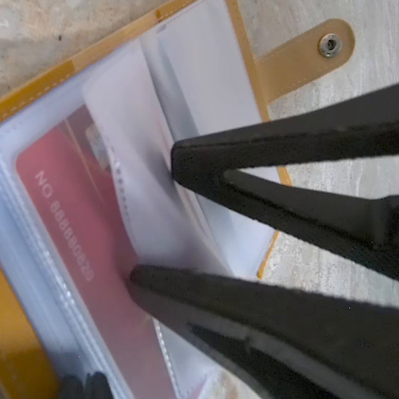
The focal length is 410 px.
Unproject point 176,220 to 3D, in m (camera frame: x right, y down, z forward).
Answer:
(-0.008, 0.006, 0.127)

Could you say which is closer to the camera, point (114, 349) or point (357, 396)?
point (357, 396)

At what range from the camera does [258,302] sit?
0.085 meters

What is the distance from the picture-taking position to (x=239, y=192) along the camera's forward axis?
0.414ft

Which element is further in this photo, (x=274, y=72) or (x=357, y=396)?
(x=274, y=72)

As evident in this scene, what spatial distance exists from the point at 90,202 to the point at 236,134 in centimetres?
4.1

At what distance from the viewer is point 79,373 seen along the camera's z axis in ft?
0.308

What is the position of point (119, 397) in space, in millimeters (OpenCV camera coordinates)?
(-20, 45, 101)

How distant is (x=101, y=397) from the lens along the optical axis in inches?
3.29

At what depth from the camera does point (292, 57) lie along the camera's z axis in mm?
203

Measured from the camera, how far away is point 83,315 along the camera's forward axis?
0.092m

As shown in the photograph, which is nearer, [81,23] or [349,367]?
[349,367]

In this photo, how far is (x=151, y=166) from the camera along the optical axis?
0.120 metres

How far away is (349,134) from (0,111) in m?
0.077

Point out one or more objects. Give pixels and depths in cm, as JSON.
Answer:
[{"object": "red card", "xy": [74, 255], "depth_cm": 9.0}]

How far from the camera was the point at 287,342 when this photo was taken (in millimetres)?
80

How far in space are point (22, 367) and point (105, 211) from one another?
0.125ft

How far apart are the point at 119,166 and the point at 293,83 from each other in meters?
0.127
